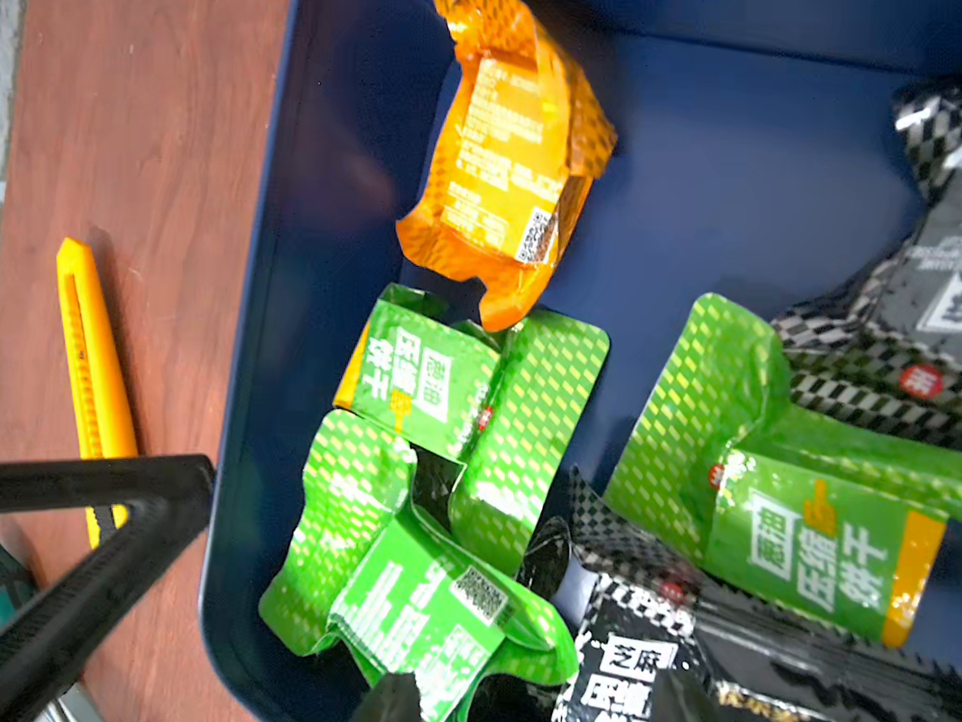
Does hugging the left side of the frame give more or less clearance from the green packet at column 810, row 507 than hugging the right side?
More
Relative to the green packet at column 810, row 507, is the camera's pointing error a rightward one?
No
